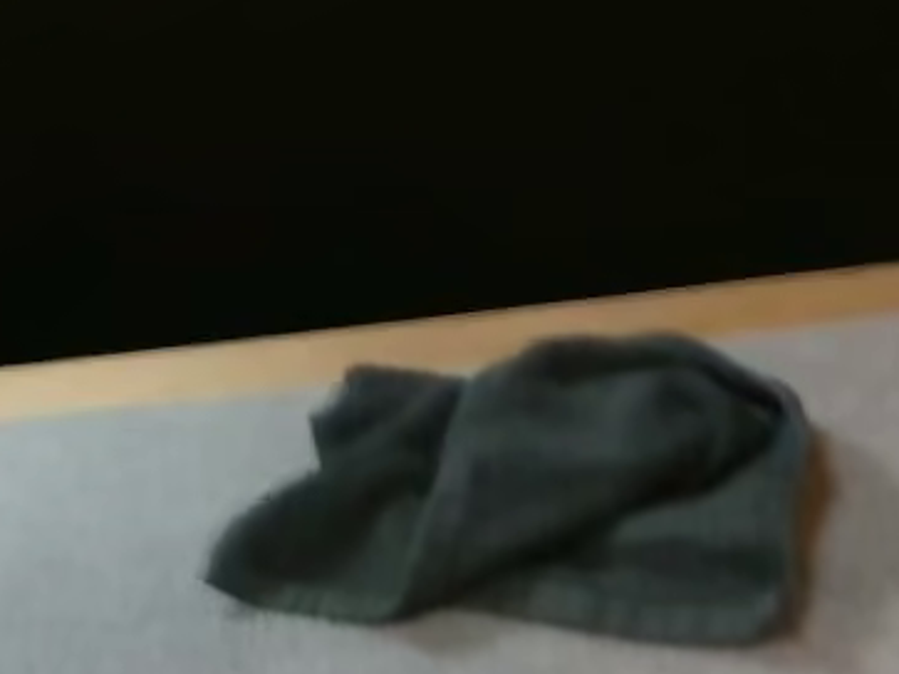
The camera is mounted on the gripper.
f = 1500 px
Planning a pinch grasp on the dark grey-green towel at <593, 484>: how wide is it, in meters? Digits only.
0.189
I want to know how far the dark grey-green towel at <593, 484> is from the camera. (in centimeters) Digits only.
59.5
